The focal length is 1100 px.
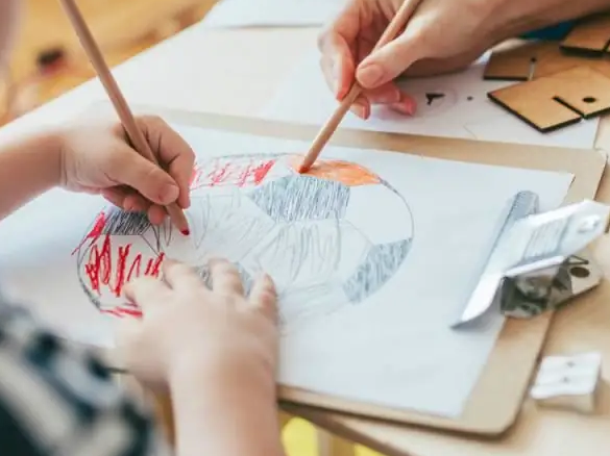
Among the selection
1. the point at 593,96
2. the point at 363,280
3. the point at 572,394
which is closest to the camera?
the point at 572,394

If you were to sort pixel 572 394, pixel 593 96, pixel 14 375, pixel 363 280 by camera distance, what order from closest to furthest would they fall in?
pixel 14 375
pixel 572 394
pixel 363 280
pixel 593 96

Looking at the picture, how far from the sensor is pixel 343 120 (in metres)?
0.79

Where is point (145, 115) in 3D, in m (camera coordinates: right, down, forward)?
(-0.11, -0.08, 0.76)

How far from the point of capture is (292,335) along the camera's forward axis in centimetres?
58

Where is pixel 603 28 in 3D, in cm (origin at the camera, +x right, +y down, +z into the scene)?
(23, -15, 86)

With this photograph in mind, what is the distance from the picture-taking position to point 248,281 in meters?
0.63

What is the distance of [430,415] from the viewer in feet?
1.72

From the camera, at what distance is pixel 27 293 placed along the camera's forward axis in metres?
0.64

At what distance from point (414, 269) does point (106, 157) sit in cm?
21

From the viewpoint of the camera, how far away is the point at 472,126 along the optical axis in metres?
0.76

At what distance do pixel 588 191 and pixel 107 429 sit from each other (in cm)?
38

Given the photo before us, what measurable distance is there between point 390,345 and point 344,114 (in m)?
0.23

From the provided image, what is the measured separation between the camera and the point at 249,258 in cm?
65

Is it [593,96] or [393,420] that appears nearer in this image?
[393,420]

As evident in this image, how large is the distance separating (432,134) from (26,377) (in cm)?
43

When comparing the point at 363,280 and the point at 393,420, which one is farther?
the point at 363,280

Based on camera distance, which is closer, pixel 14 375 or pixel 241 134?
pixel 14 375

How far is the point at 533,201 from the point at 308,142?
172 millimetres

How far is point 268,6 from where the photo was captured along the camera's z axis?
97cm

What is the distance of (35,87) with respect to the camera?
1973mm

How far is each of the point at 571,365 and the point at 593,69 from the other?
0.34m

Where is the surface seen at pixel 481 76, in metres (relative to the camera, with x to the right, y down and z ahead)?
(0.13, -0.11, 0.83)
